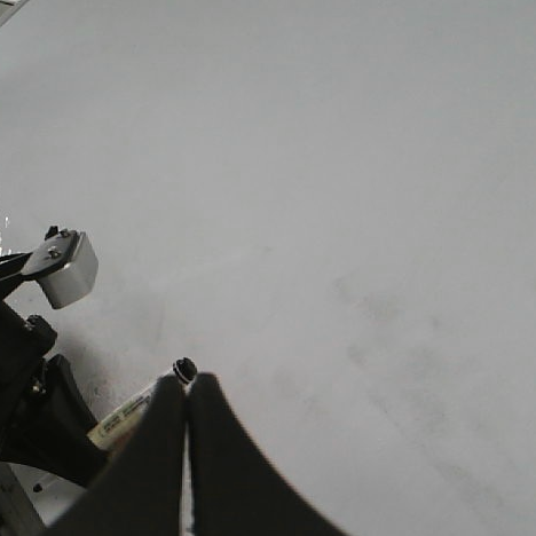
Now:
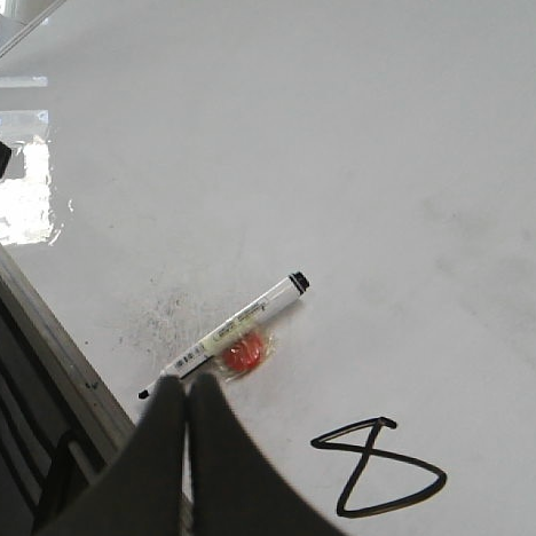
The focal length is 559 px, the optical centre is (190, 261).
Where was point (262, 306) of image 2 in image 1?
hidden
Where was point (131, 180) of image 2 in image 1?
hidden
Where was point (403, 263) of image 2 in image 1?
[317, 352]
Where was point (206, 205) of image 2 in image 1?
[126, 279]
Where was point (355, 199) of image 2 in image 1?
[271, 278]
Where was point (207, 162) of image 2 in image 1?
[127, 229]
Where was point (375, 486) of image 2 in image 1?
out of view
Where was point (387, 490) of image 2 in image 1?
out of view
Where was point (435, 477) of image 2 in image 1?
out of view
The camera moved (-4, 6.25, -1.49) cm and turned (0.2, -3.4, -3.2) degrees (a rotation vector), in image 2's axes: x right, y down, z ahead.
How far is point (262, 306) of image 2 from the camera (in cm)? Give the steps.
In image 1: hidden, so can't triangulate
Depth by eye: about 37.3 cm
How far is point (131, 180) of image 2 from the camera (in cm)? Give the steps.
In image 1: hidden, so can't triangulate
Depth by eye: about 55.2 cm
